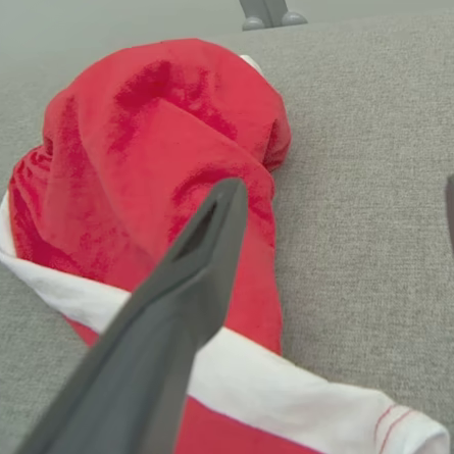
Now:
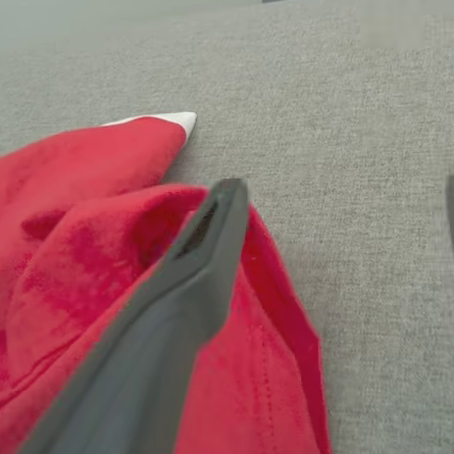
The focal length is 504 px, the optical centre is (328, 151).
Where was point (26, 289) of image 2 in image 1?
[64, 184]
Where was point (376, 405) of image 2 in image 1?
[297, 267]
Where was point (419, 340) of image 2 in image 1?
[330, 230]
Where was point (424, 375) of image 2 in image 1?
[330, 249]
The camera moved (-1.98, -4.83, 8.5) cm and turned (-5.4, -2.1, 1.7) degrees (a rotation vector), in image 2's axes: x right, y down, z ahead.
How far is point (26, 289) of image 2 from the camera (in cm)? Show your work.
Match in image 1: (64, 184)
Lens distortion: too large to triangulate
Depth ≈ 16.2 cm
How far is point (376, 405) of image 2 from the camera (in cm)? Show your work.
Match in image 1: (297, 267)
Lens distortion: small
Without the rotation = (297, 267) rotated by (5.4, 2.1, -1.7) degrees = (319, 218)
Shift in y = 218 - 405 = -187 px
Pixels from centre = 218 - 151 = 67 px
Depth = (focal length * move down - pixels from centre * move ahead) / shift = (504 * (-4.83) - 67 * 8.5) / (-187) = (-2434.32 - 569.5) / (-187) = -3003.82 / (-187) = 16.1 cm
